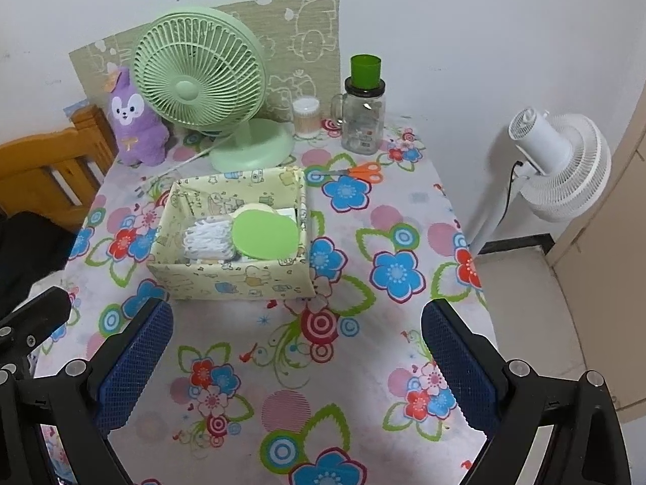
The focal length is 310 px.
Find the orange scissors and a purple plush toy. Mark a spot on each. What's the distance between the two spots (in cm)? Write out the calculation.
Orange scissors: pixel (370, 172), depth ≈ 55.4 cm
Purple plush toy: pixel (140, 131), depth ≈ 57.4 cm
Gap across the image ≈ 47.0 cm
Depth gap = 57.4 - 55.4 = 2.0 cm
Distance = √(gap across the image² + depth gap²) = √(47.0² + 2.0²) = 47.0 cm
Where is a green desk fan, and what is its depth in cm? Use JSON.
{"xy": [198, 65], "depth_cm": 36.3}
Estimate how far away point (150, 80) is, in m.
0.384
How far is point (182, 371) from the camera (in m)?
0.351
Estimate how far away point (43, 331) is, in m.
0.096
